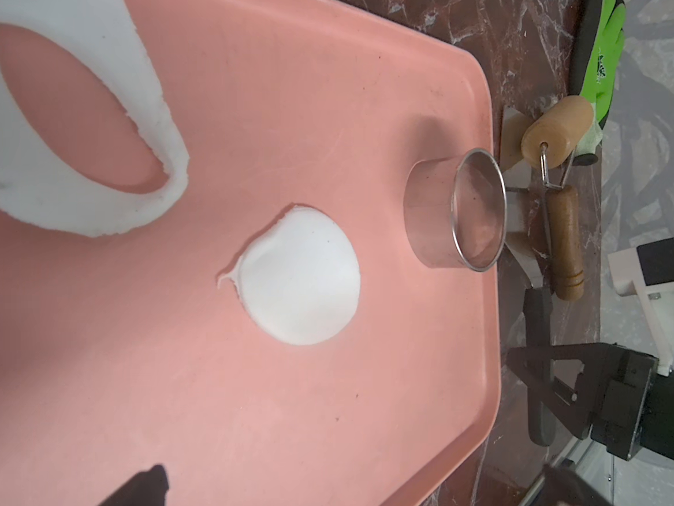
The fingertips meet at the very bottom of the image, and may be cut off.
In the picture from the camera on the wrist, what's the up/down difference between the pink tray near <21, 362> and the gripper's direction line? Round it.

0.01 m up

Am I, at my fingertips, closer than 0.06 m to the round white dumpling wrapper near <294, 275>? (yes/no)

no

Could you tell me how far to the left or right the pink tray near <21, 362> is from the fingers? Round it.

0.10 m left

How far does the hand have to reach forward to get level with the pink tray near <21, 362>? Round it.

0.03 m

